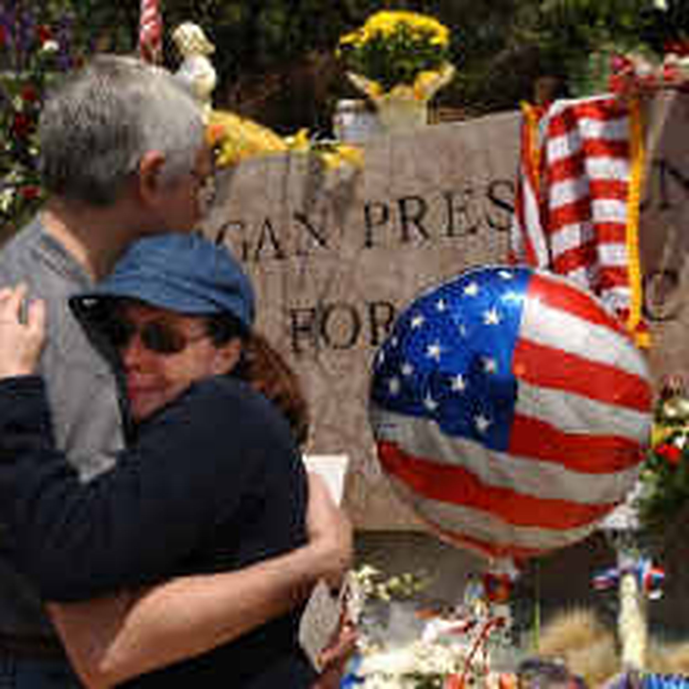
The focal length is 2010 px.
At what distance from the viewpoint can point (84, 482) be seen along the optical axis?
7.59ft

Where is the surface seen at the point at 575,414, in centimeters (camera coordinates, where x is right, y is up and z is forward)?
(44, -13, 385)

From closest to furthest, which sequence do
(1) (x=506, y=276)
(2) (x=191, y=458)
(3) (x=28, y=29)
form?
(2) (x=191, y=458)
(1) (x=506, y=276)
(3) (x=28, y=29)

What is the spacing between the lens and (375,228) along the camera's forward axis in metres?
8.73

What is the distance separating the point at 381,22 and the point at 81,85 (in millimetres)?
6986

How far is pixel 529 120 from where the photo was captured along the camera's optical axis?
8.04m

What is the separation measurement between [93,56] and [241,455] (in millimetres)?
978

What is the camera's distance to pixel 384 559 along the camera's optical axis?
29.5ft

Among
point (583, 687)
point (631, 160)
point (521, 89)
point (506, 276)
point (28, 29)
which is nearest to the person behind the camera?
point (506, 276)

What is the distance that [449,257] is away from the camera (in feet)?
27.8

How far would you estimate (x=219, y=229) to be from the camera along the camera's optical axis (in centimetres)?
935

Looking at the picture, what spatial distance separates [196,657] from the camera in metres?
2.50

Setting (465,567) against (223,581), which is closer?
(223,581)

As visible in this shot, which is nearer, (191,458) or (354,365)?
(191,458)

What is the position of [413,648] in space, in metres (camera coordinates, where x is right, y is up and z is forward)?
(0.25, -1.12, 7.40)

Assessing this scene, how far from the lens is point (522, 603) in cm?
838

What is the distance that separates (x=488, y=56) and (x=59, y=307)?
1377cm

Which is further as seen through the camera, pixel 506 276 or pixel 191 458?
pixel 506 276

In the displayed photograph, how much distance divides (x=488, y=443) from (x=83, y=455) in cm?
159

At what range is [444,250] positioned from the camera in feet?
27.8

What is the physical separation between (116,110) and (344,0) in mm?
14478

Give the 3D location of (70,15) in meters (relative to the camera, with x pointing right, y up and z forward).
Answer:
(-1.91, 2.28, 13.93)

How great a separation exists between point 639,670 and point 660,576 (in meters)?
0.39
